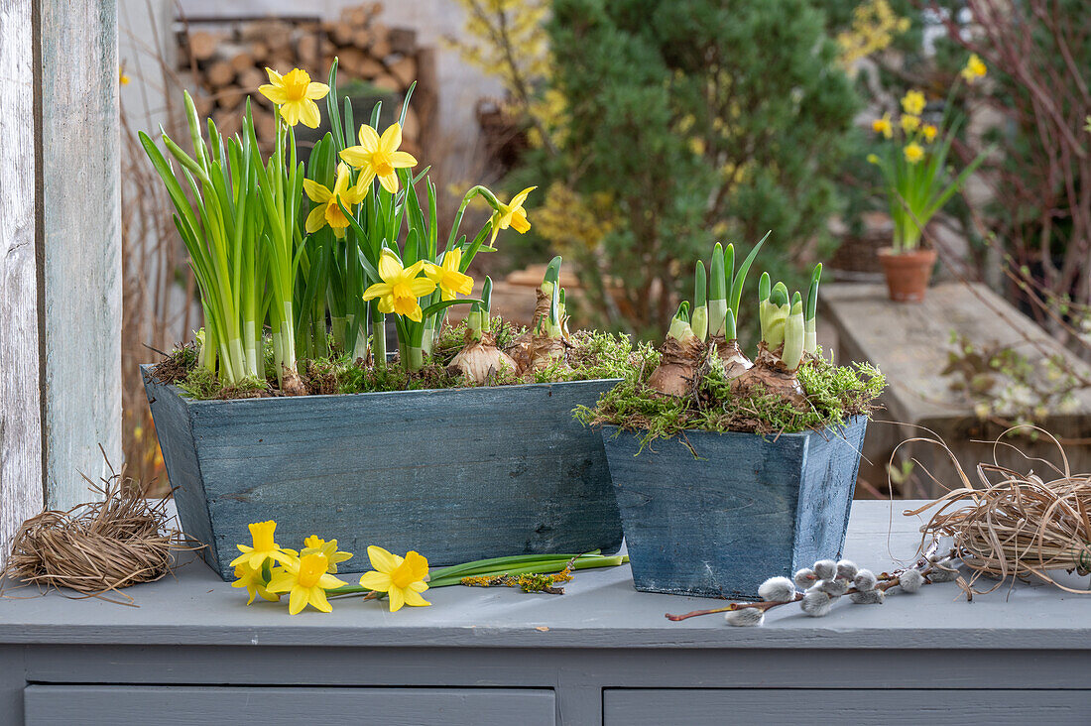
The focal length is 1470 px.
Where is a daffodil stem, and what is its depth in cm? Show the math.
Position in the image: (494, 570)
Endpoints: (326, 592), (628, 556)
Size in the image = √((628 - 326)² + (592 - 556)²) = 304 px
Actual size ≈ 22.1 cm
Distance = focal length · actual size / size in the image = 1470 · 22.1 / 304 = 106.9 cm
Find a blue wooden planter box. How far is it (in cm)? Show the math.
Position in the image: (391, 470)
Endpoints: (165, 461), (607, 477)
Size in the image = √((607 - 165)² + (477 - 461)²) = 442 px
Actual size ≈ 31.9 cm
Distance = focal length · actual size / size in the image = 1470 · 31.9 / 442 = 106.1 cm
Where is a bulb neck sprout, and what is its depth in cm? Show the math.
Position in the image: (544, 327)
Endpoints: (532, 376), (559, 257)
Size in the image = √((559 - 532)² + (376 - 257)²) = 122 px
Actual size ≈ 9.2 cm
Distance = focal length · actual size / size in the image = 1470 · 9.2 / 122 = 110.9 cm
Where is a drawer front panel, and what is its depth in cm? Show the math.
Position in the image: (281, 707)
Endpoints: (23, 699), (551, 707)
Size in the image = √((551 - 23)² + (707 - 699)²) = 528 px
Actual size ≈ 35.6 cm
Distance = focal length · actual size / size in the image = 1470 · 35.6 / 528 = 99.1 cm
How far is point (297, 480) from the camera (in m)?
1.044
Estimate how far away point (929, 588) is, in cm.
103.8
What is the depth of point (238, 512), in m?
1.042
